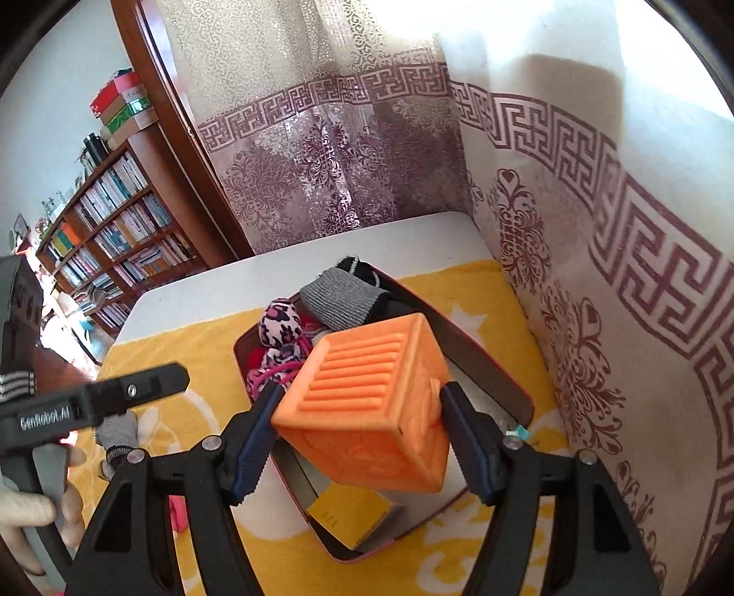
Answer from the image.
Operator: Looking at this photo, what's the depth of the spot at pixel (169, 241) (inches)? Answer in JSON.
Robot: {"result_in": 47.9}
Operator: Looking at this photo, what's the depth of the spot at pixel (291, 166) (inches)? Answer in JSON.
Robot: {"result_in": 15.4}
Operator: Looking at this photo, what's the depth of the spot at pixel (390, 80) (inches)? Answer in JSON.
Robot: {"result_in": 10.1}
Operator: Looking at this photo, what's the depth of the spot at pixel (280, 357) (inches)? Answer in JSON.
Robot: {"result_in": 9.9}
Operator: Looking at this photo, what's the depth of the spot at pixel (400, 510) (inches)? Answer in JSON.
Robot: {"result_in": 7.3}
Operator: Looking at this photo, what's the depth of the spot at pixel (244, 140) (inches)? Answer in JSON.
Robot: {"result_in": 12.8}
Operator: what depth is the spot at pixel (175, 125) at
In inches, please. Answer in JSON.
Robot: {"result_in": 34.1}
